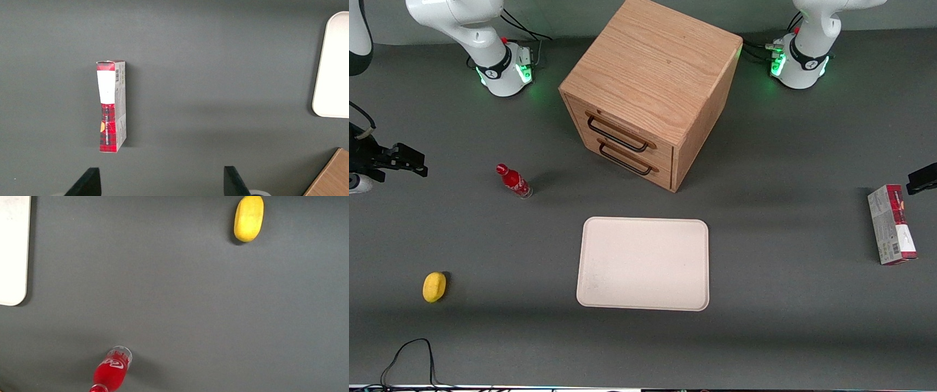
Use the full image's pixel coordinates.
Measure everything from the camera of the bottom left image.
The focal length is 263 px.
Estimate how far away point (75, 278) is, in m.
0.548
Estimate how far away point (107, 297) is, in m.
0.552
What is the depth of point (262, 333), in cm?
55.4
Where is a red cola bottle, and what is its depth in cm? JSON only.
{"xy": [109, 376], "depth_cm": 43.5}
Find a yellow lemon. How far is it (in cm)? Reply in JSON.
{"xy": [248, 215], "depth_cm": 47.1}
